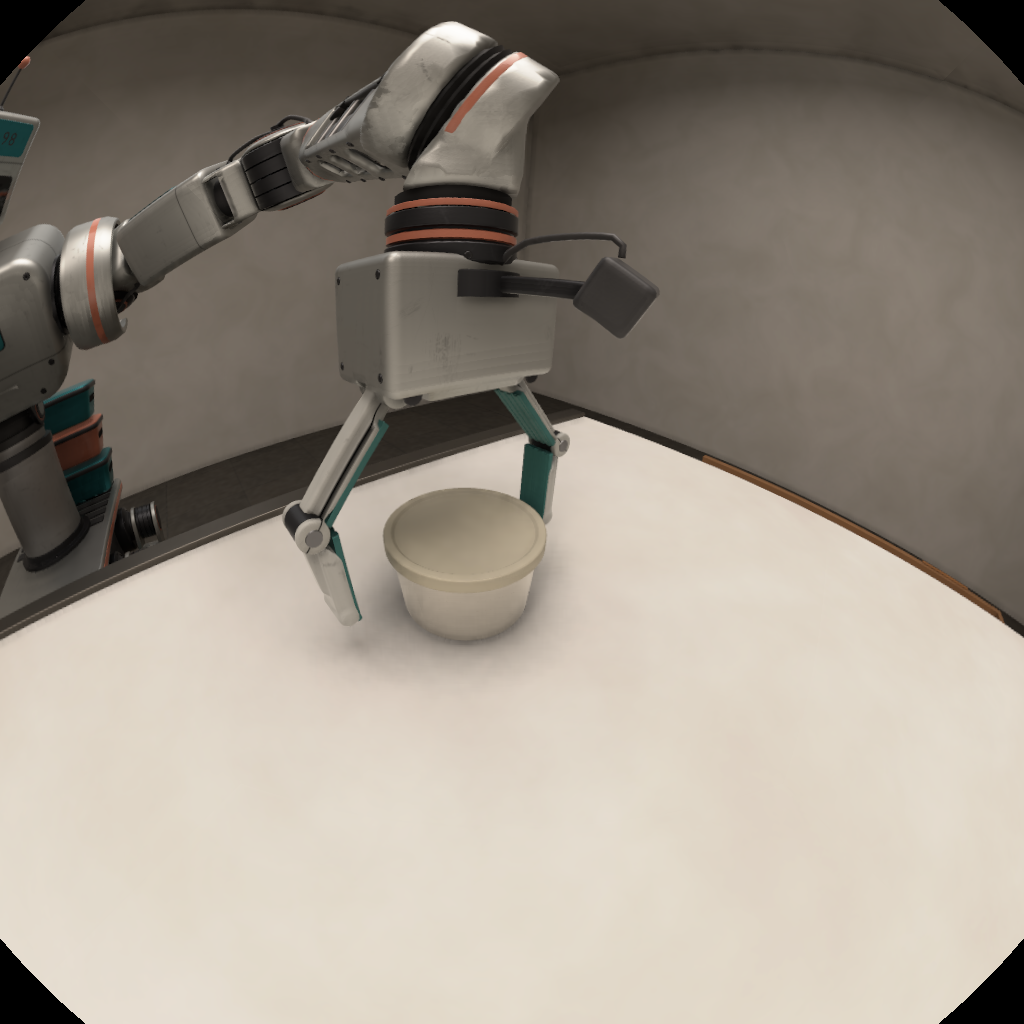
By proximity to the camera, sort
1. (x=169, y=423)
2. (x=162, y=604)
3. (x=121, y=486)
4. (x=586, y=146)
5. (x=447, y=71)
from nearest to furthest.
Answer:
(x=447, y=71) < (x=162, y=604) < (x=121, y=486) < (x=169, y=423) < (x=586, y=146)

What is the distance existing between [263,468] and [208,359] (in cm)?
74.3

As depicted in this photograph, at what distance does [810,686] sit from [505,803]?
0.698 feet

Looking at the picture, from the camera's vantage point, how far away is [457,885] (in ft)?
0.379

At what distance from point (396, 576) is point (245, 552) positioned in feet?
0.470

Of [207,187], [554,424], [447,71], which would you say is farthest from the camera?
[554,424]

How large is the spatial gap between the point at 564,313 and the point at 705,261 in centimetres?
123.0

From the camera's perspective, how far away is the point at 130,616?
0.206m

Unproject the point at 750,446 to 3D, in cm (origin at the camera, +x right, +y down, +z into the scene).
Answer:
(154.0, -42.3, 225.7)

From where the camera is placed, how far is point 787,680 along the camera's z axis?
0.209m

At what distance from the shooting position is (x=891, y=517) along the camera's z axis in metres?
1.649

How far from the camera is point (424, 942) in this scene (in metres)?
0.090

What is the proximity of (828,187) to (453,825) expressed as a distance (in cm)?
288.9

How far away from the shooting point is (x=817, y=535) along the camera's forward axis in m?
0.368

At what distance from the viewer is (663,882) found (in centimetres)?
11.4

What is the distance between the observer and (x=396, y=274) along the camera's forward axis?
12.4 centimetres

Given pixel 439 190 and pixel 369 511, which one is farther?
pixel 369 511

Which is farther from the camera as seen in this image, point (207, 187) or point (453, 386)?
point (207, 187)

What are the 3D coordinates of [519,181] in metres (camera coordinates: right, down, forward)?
(0.003, -0.143, 0.132)

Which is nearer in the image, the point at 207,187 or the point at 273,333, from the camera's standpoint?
the point at 207,187

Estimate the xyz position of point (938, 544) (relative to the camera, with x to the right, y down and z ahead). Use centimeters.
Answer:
(255.6, 19.5, 142.0)

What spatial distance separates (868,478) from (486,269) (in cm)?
264.3

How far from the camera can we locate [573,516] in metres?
0.372
